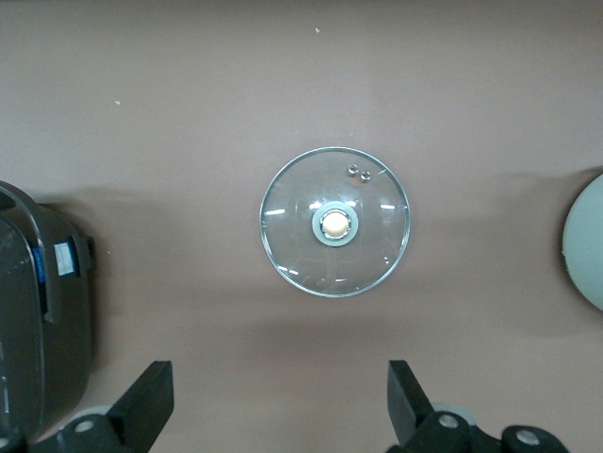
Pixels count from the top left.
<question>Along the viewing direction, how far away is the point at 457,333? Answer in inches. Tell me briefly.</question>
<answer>The point at 457,333 sits 23.3 inches from the camera.</answer>
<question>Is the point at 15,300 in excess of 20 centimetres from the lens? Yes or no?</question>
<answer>Yes</answer>
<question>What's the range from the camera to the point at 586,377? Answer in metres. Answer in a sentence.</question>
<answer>The range from the camera to the point at 586,377 is 0.589 metres.</answer>
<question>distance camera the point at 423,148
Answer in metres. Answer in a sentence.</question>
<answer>The distance between the lens and the point at 423,148 is 0.572 metres.</answer>
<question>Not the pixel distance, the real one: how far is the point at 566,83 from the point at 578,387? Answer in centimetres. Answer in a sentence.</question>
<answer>A straight line from the point at 566,83 to the point at 578,387 would be 48.5 centimetres long.</answer>
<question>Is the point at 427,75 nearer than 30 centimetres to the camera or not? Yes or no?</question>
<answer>No</answer>
